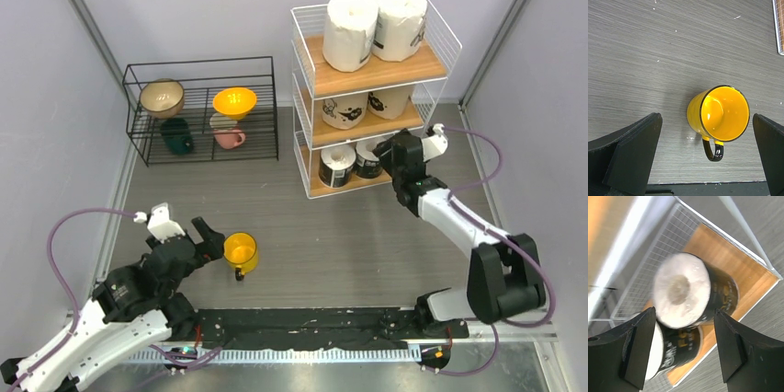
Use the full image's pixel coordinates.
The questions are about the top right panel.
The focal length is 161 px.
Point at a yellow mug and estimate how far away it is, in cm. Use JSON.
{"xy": [724, 112], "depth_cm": 32.4}
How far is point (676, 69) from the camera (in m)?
0.307
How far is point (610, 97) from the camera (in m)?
0.259
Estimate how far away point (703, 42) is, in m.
0.336
